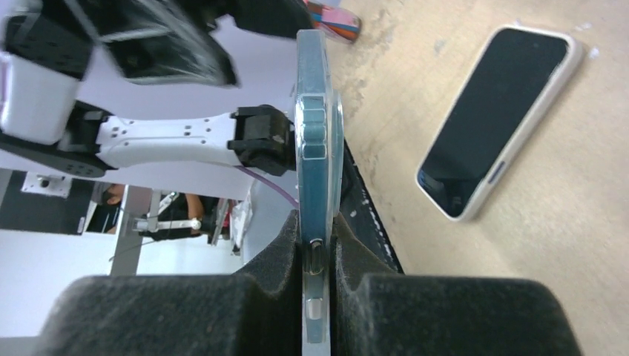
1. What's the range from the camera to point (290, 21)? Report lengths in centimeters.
16.3
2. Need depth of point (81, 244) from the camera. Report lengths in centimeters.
265.1
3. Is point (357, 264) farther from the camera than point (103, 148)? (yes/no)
No
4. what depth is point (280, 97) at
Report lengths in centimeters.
76.4
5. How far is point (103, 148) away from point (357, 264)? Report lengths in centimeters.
47.3
